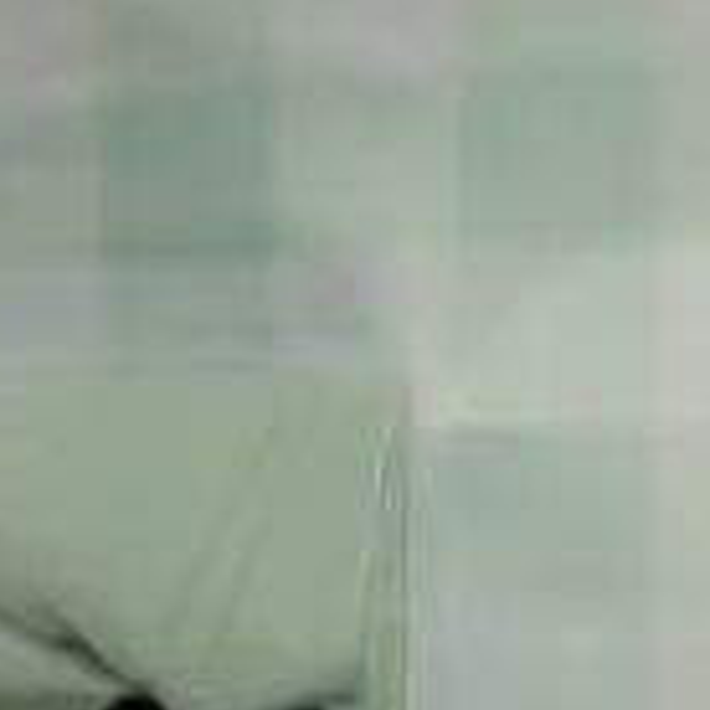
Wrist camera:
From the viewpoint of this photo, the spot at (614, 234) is 24.4 centimetres away.
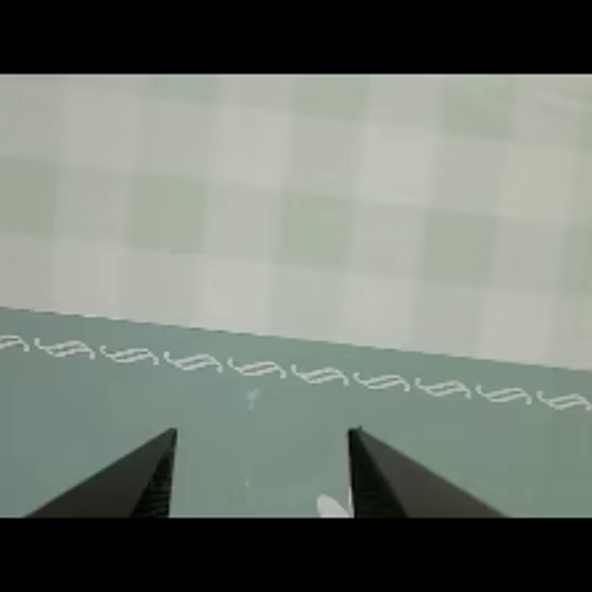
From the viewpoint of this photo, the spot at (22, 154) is 32.0 centimetres away.
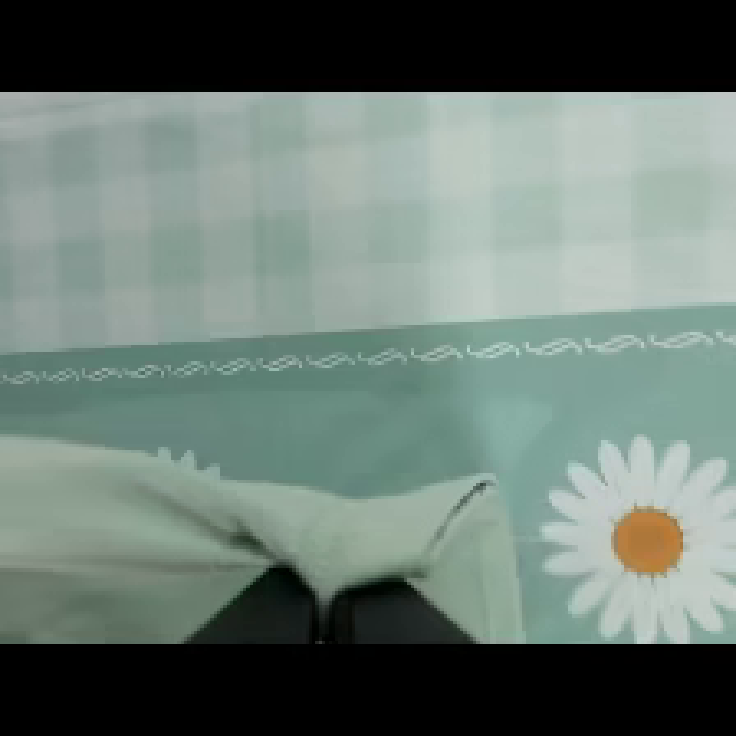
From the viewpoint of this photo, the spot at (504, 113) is 46.1 centimetres away.
